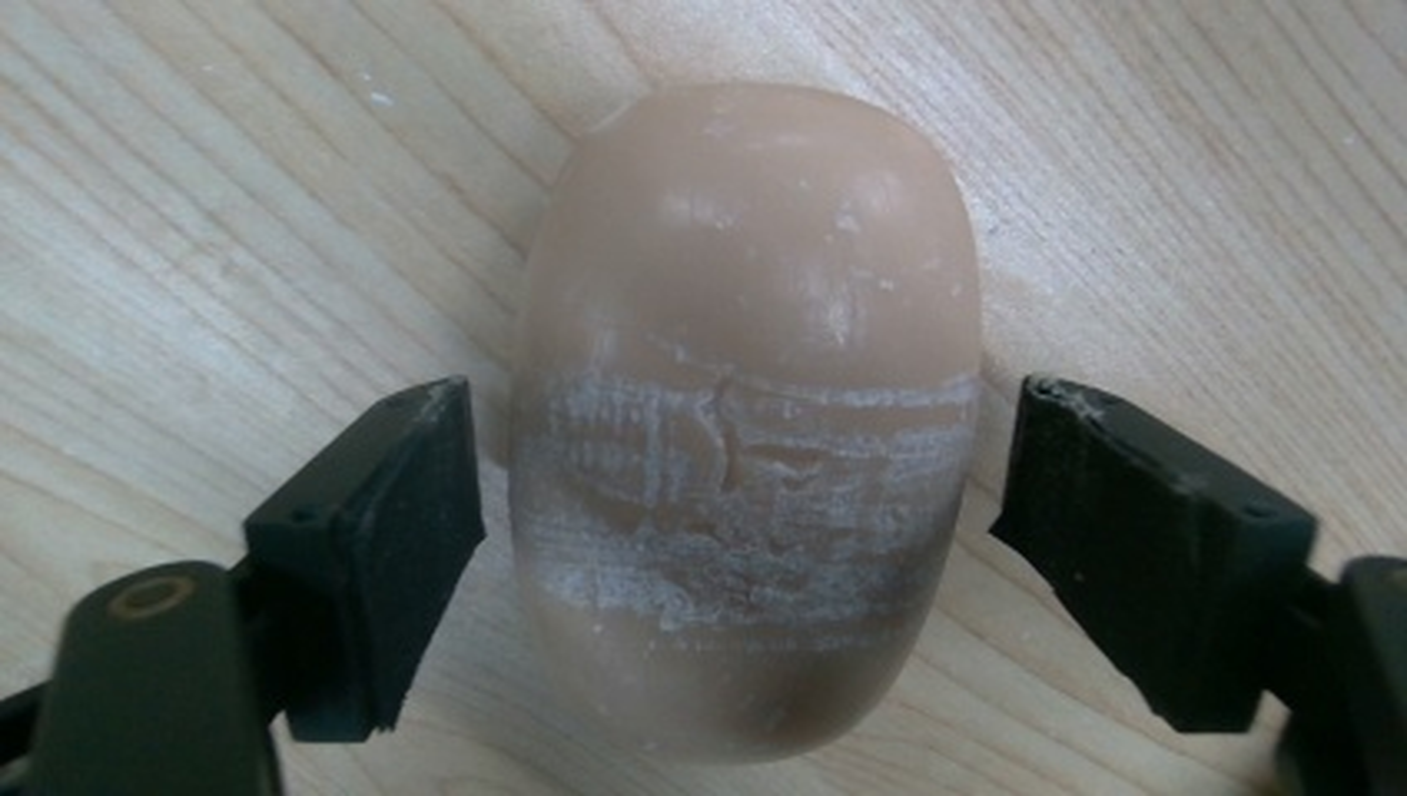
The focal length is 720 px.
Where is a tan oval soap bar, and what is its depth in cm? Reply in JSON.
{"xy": [748, 416], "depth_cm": 7.4}
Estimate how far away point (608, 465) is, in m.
0.08
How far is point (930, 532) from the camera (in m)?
0.08
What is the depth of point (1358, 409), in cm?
10.9
